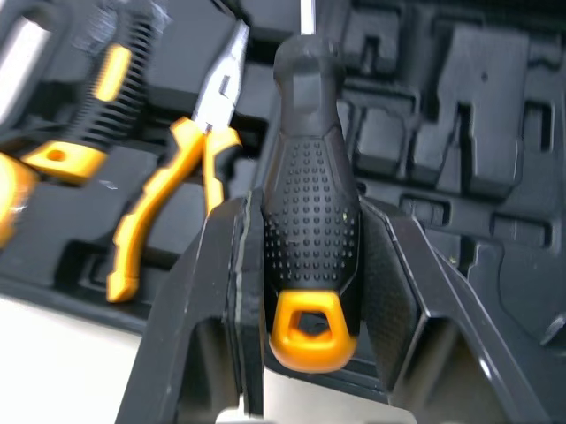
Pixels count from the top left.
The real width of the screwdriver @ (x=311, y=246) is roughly 2.2 cm.
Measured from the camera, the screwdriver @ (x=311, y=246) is 7.4 cm away.
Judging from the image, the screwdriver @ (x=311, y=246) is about 8.7 cm long.
